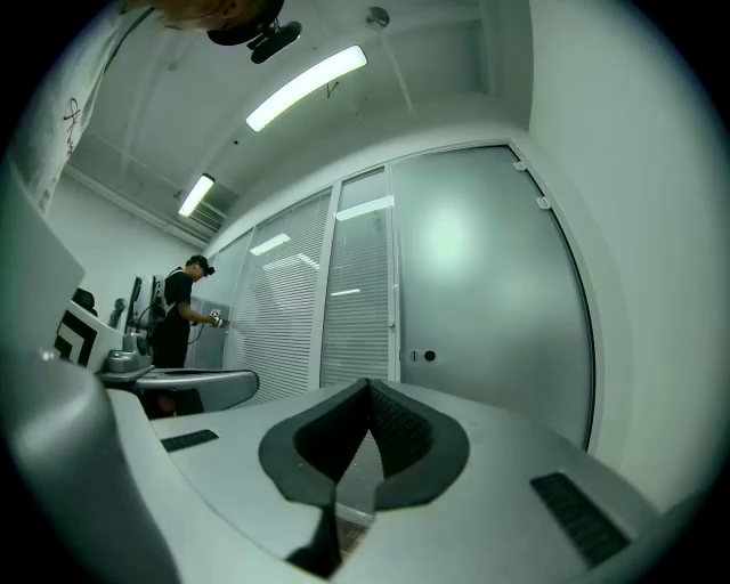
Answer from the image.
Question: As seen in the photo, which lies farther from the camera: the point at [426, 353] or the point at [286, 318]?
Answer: point at [286, 318]

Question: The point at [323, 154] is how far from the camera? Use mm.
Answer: 1606

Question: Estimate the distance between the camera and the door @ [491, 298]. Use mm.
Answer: 619

